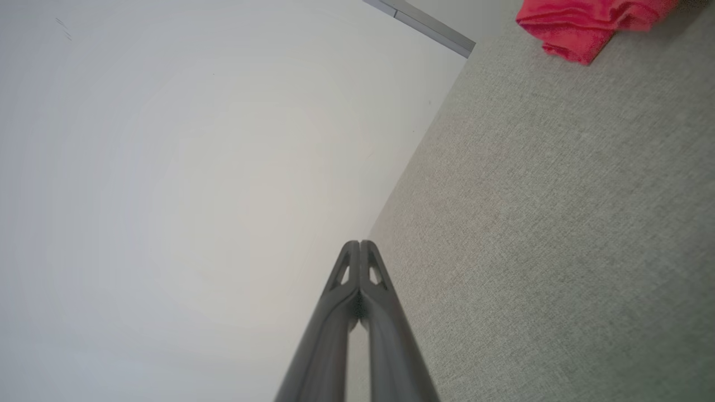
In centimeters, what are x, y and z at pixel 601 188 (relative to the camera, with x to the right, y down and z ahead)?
(13.1, -0.6, 14.3)

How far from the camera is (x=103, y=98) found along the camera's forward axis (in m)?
0.457

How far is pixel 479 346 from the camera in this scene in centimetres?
18.5

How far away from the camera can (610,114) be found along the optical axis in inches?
5.92

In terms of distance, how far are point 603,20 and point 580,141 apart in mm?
73

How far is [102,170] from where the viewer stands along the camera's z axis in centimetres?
49.2

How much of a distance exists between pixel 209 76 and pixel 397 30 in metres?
0.348

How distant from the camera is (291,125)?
522 millimetres

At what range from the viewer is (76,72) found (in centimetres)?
43.6

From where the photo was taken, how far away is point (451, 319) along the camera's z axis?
21.5cm

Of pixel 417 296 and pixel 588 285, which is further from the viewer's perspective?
pixel 417 296

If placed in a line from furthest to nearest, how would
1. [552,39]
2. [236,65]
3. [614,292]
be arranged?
[236,65]
[552,39]
[614,292]

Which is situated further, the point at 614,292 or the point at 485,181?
the point at 485,181

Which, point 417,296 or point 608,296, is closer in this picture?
point 608,296

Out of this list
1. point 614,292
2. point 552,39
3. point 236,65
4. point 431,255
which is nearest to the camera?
point 614,292

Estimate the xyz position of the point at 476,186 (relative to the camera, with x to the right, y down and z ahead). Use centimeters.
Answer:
(10.2, -1.2, 23.5)

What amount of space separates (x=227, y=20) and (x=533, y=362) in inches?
23.18

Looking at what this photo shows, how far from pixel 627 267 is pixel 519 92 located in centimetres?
15.8

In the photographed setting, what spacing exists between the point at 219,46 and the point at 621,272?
577mm

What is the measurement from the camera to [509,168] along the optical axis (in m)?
0.208

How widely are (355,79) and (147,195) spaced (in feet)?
1.491

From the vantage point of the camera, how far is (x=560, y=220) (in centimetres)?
15.9

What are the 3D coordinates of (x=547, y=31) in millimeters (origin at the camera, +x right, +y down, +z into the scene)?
(140, -124, 197)
